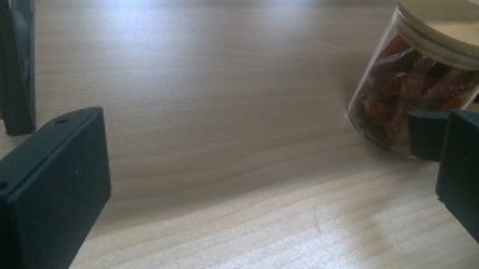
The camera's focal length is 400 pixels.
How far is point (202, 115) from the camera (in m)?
0.186
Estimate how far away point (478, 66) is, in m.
0.156
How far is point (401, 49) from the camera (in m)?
0.168
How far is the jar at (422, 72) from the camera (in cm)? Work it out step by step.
Physical size ~ 4.6 cm
Endpoints: (374, 51), (473, 96)
Size in pixels = sqrt((473 - 374)**2 + (96 - 51)**2) = 109 px
Depth = focal length * physical size / size in pixels = 400 * 4.6 / 109 = 16.9 cm
